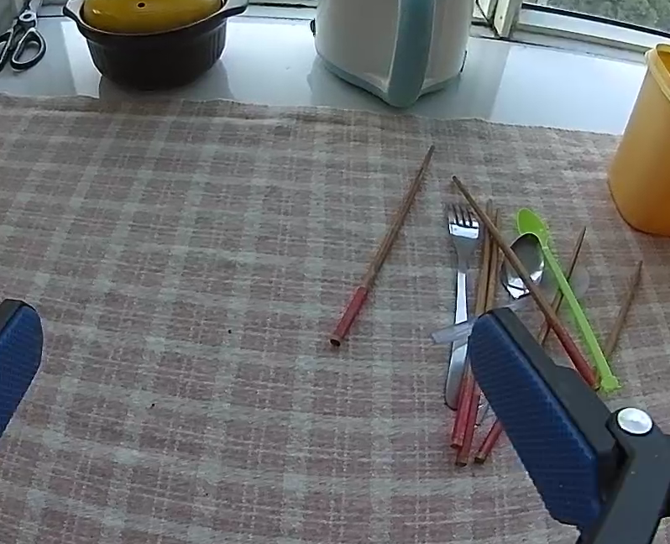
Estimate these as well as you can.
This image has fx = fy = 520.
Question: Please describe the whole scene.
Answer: A checked cloth covers most of a surface by a window, with chopsticks and other utensils scattered on its right side. Behind it are a dark pot with a yellow lid and a pale container with a blue-green handle, and a yellow-orange container stands at the right. Two blue gripper fingers reach in from the sides.

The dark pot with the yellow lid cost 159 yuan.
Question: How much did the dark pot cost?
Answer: 159 yuan

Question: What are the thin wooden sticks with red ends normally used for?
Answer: They look like chopsticks, which are used for picking up and eating food.

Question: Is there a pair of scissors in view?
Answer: Yes, part of a pair of scissors shows in the top left corner.

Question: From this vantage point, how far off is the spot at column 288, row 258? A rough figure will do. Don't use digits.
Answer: three hundred eighty-four millimetres

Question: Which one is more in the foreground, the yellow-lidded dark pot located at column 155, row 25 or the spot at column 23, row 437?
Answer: the spot at column 23, row 437

